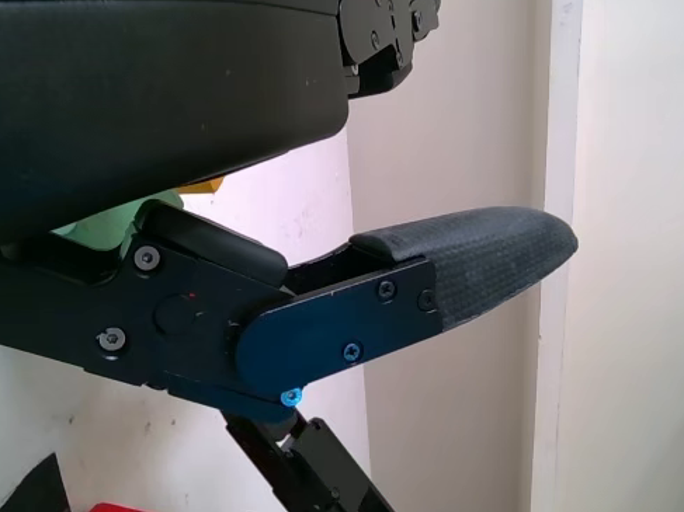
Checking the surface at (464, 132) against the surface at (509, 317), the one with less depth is the surface at (464, 132).
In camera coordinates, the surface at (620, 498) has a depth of 30.2 inches.
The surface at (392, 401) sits 29.2 inches from the camera.
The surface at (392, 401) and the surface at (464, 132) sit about 14.3 inches from each other.
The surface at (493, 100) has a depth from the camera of 23.0 inches.
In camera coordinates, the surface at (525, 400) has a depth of 28.6 inches.
